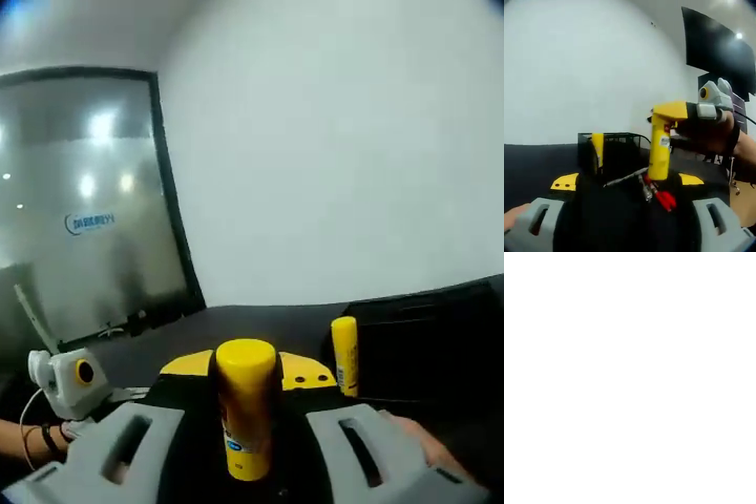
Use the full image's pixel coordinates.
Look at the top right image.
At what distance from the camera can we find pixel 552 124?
1.510 feet

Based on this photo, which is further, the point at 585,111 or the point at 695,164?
the point at 585,111

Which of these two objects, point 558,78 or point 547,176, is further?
point 558,78

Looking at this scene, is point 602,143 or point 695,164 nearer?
point 602,143

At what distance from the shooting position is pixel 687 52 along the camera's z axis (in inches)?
14.11

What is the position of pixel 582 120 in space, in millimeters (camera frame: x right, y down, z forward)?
(-265, -28, 581)

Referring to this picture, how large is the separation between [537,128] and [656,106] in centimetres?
54.1

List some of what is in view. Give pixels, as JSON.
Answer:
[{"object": "holder", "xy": [613, 149]}]

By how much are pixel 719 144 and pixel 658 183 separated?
17.1 centimetres

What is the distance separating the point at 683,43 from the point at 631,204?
2.41 metres

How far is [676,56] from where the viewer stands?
4.193 feet

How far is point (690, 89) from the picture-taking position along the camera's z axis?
165.3 cm

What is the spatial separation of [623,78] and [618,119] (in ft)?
0.99

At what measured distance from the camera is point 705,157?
3.035 feet

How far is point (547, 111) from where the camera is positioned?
1.409 feet

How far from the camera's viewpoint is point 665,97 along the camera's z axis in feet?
3.73

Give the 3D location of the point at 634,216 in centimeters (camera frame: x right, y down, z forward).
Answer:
(0.8, 14.2, 13.2)

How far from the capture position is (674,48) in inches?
49.83
